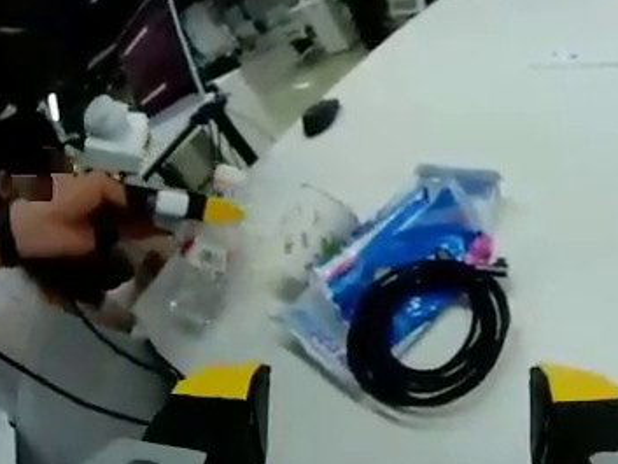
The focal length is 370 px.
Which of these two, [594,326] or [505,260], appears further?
[505,260]

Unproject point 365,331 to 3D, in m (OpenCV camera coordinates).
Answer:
(0.038, 0.071, 0.255)

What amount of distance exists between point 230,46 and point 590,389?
17.341 ft

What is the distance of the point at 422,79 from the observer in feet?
1.838

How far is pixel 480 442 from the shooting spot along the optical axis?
0.589 ft

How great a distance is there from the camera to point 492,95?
1.370 ft

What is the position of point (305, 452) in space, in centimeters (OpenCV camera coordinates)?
(-1.1, 16.4, 24.2)

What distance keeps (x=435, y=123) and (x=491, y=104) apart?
0.258 feet

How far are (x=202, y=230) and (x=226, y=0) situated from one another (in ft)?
16.656

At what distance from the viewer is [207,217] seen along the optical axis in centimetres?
37.0

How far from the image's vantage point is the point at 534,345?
7.81 inches

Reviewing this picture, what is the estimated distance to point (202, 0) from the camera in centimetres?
422.4

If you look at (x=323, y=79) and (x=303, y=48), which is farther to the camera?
(x=303, y=48)

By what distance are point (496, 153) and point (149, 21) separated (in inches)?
26.07

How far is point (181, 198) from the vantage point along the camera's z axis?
1.158 ft

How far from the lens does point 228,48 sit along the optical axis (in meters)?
4.556

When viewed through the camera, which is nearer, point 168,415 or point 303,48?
point 168,415

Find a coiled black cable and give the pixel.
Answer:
[428, 331]
